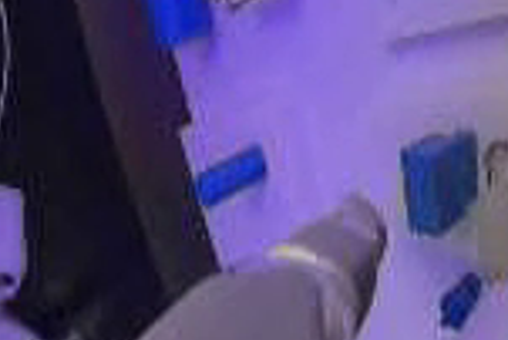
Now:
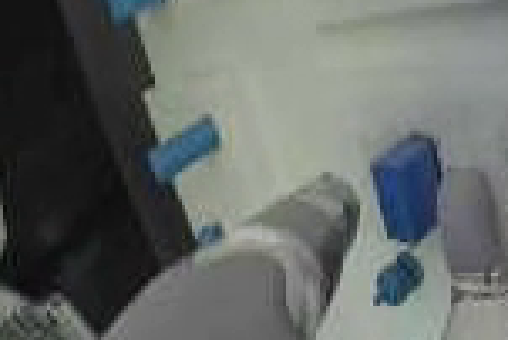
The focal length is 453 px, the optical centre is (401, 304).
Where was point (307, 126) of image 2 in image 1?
[370, 147]
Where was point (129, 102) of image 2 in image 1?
[159, 141]
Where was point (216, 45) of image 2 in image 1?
[269, 71]
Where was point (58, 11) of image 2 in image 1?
[87, 55]
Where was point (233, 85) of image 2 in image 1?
[287, 110]
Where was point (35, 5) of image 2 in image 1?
[64, 46]
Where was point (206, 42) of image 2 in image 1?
[257, 69]
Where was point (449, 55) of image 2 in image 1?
out of view
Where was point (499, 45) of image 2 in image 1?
out of view
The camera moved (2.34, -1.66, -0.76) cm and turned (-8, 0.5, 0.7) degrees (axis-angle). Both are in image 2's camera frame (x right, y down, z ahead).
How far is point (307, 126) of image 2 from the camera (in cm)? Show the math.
In image 1: (370, 147)
Lens distortion: too large to triangulate
Depth by eye ≈ 17.6 cm
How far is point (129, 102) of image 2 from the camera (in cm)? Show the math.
In image 1: (159, 141)
Lens distortion: too large to triangulate
Depth by eye ≈ 37.4 cm
